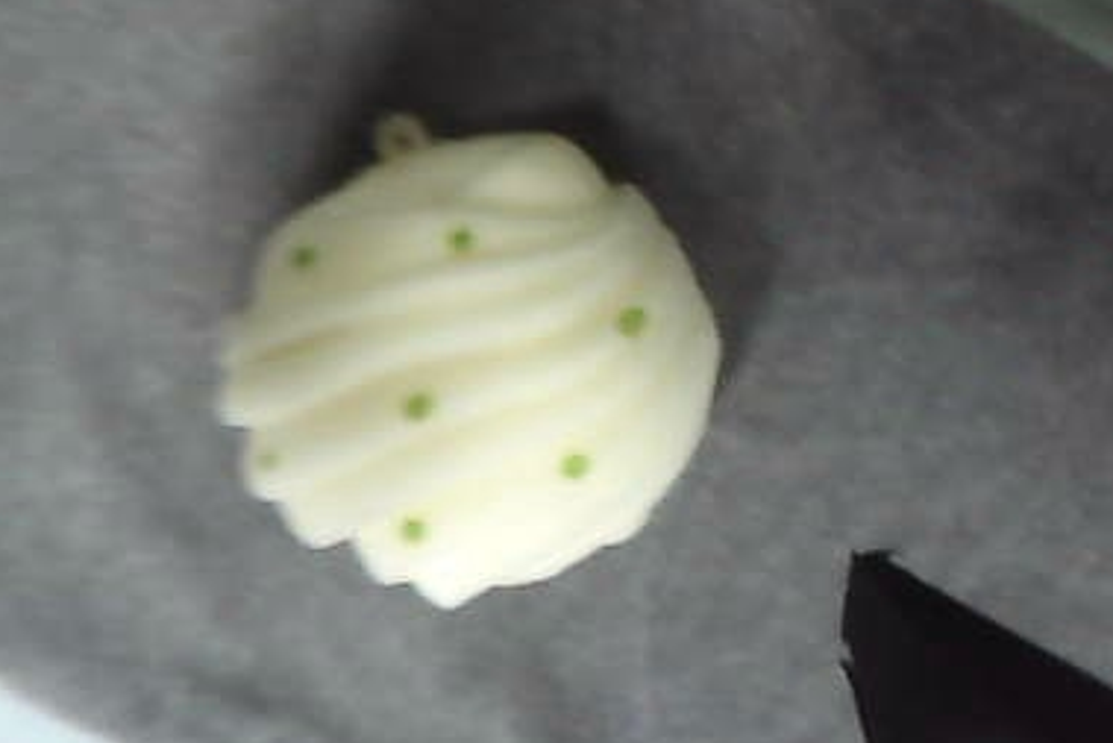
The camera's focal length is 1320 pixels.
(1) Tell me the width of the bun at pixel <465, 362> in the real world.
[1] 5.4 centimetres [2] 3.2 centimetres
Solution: [1] 5.4 centimetres
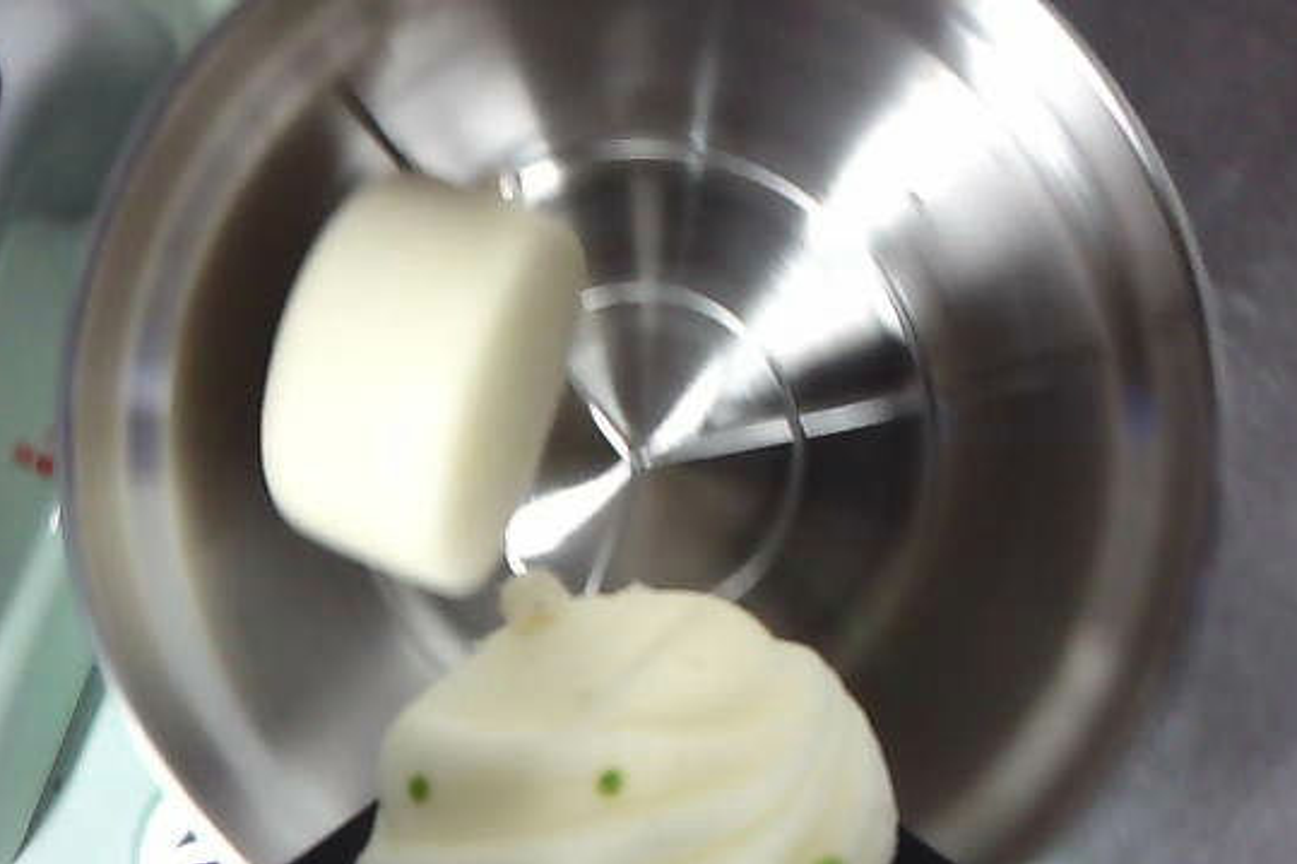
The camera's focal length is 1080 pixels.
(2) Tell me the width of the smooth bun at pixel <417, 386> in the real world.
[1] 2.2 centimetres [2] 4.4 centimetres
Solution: [2] 4.4 centimetres
